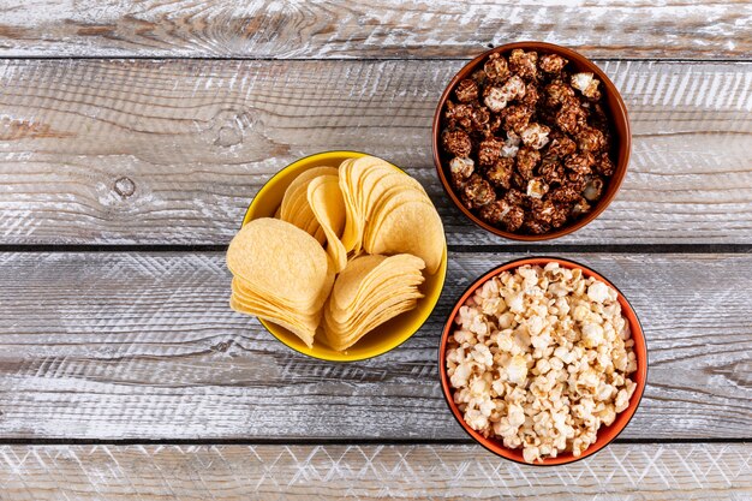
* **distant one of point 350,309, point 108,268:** point 108,268
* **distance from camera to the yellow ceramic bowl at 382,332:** 72.9 cm
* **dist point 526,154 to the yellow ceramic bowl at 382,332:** 15.6 cm
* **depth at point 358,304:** 67.6 cm
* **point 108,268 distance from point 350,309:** 22.6 cm
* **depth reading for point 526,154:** 73.0 cm
